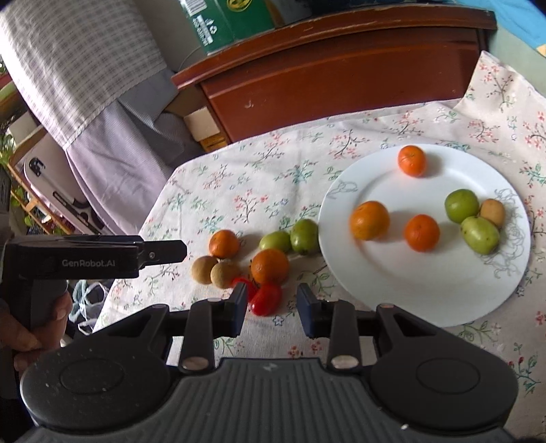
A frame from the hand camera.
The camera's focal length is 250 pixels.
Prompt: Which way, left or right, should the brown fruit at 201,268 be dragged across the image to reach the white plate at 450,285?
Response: Right

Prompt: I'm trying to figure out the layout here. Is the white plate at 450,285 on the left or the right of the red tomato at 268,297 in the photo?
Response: Right

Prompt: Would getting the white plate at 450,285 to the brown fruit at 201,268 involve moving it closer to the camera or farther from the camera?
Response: Farther

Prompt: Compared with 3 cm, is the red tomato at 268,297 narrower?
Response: Yes

